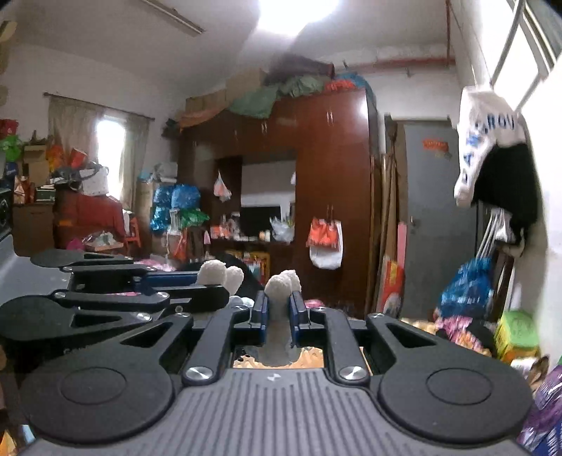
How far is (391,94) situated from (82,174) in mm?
3607

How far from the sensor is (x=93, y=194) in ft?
7.818

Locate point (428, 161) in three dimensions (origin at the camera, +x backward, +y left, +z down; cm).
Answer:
(-219.9, -146.6, -73.0)

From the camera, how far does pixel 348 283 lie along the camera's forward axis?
2381 millimetres

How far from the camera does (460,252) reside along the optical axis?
2105 mm

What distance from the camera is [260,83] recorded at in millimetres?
2771

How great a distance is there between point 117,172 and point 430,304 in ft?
13.213

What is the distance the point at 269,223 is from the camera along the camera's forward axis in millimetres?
2983

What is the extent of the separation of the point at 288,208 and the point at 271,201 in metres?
0.260

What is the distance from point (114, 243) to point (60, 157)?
1.239 m

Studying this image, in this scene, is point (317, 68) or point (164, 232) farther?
point (164, 232)

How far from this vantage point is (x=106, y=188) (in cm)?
256.4

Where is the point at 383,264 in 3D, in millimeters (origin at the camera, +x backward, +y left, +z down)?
(-2398, -1015, 271)

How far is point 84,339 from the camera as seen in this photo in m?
0.073

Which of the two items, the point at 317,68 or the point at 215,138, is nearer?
the point at 317,68

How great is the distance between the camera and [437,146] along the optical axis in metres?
2.137

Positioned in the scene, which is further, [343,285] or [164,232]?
[164,232]

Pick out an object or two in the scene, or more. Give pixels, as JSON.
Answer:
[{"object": "white fuzzy cloth", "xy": [279, 316]}]
